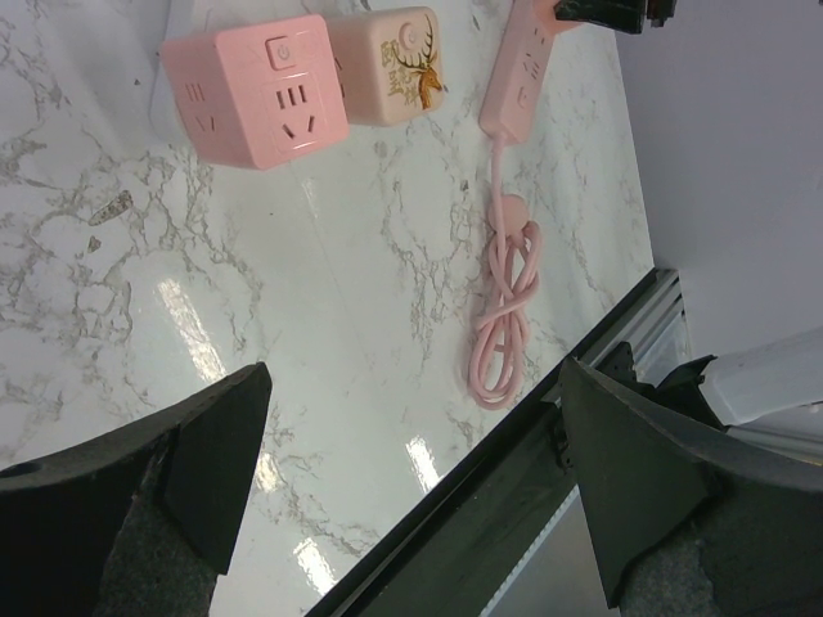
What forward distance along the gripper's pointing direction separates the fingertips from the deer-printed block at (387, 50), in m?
0.198 m from the fingertips.
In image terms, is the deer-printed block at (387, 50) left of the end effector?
yes
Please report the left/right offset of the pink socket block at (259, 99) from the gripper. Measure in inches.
2.7 in to the left, more or less.
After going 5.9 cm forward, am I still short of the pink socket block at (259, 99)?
yes
